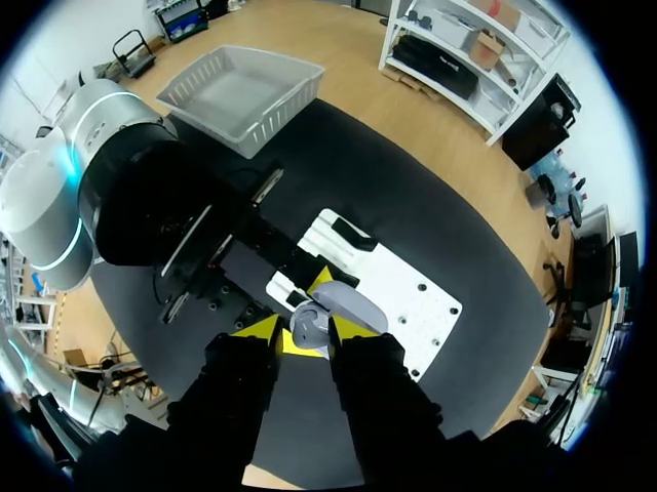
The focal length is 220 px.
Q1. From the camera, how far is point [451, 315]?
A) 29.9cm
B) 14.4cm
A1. A)

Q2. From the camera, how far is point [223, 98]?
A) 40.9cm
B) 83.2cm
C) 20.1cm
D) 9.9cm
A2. A)

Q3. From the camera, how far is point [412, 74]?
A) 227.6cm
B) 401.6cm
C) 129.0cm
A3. C)

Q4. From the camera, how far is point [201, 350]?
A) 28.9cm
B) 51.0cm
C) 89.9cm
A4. A)

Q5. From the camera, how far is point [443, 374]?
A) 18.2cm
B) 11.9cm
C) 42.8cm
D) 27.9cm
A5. D)

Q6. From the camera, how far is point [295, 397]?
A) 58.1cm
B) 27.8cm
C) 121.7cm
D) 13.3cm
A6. B)

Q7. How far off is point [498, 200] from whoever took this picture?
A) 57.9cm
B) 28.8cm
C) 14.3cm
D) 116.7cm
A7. D)

